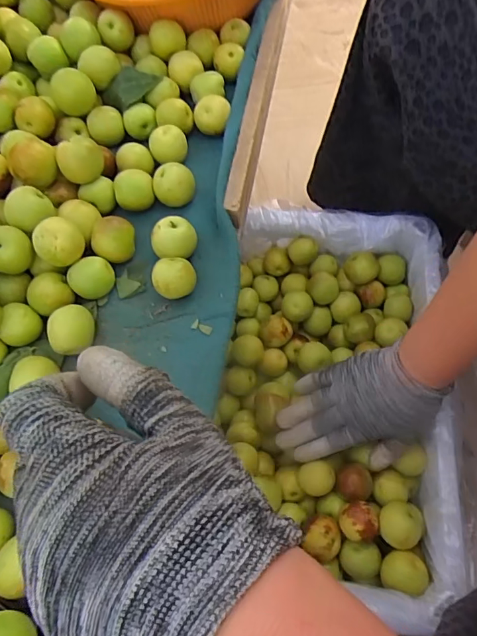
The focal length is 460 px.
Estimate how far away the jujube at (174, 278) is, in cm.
37.4
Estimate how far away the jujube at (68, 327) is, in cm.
36.1
